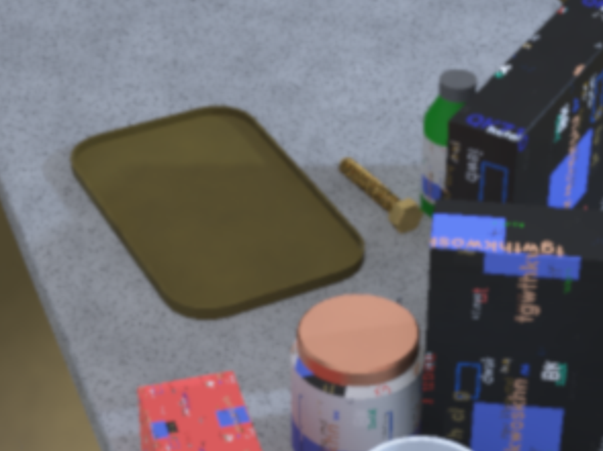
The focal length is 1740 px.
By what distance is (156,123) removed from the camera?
152.1 centimetres

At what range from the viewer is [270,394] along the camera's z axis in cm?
124.4

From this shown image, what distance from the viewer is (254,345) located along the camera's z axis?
50.70 inches

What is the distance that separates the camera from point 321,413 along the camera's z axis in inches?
44.54

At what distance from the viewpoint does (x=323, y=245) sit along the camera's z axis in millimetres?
1383

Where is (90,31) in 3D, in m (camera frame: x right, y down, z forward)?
(-0.202, -0.186, 1.669)

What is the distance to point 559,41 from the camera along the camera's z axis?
1265 mm

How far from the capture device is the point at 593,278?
3.432ft

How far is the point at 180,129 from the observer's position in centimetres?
152.2

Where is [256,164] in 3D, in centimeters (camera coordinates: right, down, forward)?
(-3.8, -5.2, 147.8)

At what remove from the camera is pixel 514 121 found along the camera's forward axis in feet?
3.86

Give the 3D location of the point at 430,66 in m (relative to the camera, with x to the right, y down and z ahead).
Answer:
(0.120, -0.149, 1.617)
